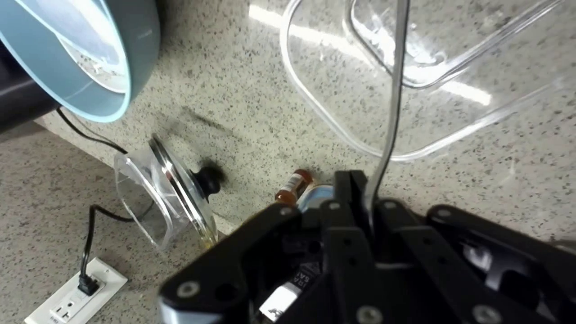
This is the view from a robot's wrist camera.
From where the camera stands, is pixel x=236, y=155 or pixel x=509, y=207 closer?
Pixel x=509, y=207
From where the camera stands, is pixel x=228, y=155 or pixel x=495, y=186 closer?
Pixel x=495, y=186
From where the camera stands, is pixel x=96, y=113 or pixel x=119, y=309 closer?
Pixel x=96, y=113
